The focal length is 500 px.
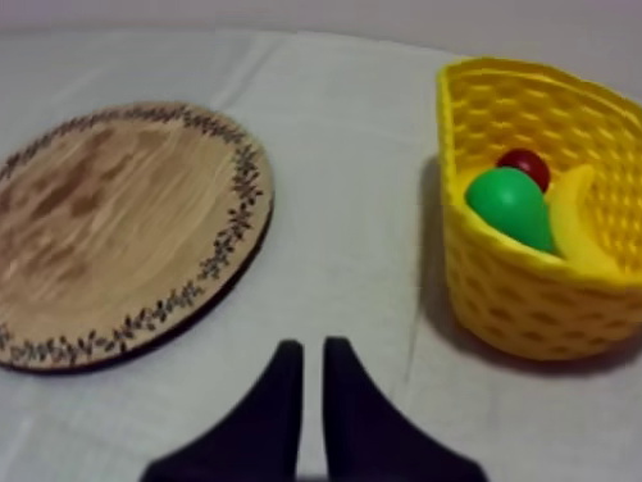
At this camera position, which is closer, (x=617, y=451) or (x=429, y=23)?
(x=617, y=451)

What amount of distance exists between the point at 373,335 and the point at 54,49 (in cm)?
63.8

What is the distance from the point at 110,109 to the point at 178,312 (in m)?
0.285

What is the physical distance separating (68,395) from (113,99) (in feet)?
1.171

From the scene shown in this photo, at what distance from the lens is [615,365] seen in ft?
0.937

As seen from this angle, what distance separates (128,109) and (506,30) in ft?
1.482

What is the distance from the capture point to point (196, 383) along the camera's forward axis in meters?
0.286

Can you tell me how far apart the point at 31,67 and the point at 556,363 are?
0.720 meters

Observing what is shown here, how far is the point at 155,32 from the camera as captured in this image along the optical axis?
24.93 inches

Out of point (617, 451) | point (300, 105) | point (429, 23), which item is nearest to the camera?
point (617, 451)

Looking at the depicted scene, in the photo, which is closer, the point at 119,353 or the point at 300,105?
the point at 119,353

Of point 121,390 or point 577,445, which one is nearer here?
point 577,445

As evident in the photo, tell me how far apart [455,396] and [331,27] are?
1.631 feet

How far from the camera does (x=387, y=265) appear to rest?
1.144ft

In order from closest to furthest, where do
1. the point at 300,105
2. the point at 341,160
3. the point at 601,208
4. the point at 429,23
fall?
the point at 601,208
the point at 341,160
the point at 300,105
the point at 429,23

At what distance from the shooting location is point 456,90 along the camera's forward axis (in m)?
0.359

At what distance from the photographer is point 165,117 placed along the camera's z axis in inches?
18.33

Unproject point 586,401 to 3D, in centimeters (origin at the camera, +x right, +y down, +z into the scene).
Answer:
(16.7, 10.2, 27.0)

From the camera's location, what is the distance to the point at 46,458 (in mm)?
245

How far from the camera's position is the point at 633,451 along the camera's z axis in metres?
0.243

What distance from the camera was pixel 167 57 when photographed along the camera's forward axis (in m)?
0.576

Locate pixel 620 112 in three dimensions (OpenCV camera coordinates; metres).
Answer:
(0.241, -0.104, 0.339)

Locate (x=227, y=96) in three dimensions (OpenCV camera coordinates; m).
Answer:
(-0.099, -0.152, 0.505)
